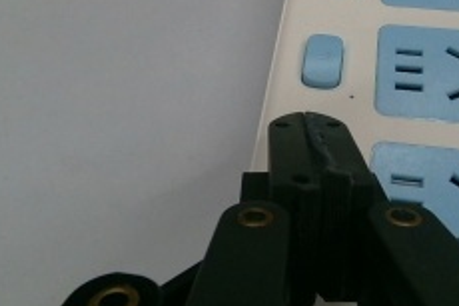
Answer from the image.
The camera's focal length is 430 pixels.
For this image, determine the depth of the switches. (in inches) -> 5
